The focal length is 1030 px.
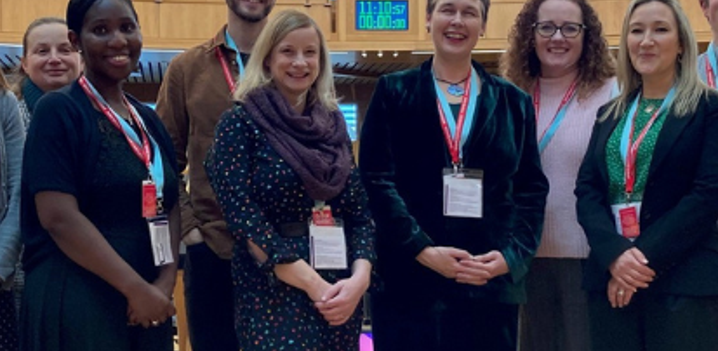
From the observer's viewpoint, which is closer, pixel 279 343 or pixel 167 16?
pixel 279 343

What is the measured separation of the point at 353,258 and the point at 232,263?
278 mm

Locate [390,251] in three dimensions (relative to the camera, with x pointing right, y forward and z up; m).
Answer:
(0.07, 2.26, -0.17)

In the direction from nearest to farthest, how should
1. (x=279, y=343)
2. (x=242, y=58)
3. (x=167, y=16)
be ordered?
(x=279, y=343) < (x=242, y=58) < (x=167, y=16)

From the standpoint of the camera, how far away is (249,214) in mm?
2062

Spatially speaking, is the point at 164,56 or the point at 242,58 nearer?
the point at 242,58

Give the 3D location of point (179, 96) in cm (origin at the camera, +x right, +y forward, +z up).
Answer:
(-42, 247, 19)

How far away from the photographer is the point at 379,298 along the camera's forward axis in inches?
89.6

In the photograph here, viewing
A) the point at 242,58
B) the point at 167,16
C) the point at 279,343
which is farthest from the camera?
the point at 167,16

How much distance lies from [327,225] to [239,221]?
179 millimetres

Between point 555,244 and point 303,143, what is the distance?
715 mm

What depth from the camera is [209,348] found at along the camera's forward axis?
2337mm

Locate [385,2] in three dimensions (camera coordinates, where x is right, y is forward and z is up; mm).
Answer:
(263, 10225, 1718)

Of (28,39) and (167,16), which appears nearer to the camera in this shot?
(28,39)

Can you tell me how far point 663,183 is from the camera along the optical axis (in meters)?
2.22

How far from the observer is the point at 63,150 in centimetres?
200

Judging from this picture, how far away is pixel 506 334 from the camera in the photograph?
226 centimetres

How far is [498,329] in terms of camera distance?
2.25 meters

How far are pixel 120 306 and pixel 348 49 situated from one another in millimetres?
8314

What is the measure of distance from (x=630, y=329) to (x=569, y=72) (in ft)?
2.29

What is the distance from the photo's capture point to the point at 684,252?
2.16 metres

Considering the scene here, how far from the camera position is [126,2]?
2.17m

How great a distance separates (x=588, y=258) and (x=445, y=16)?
0.63 m
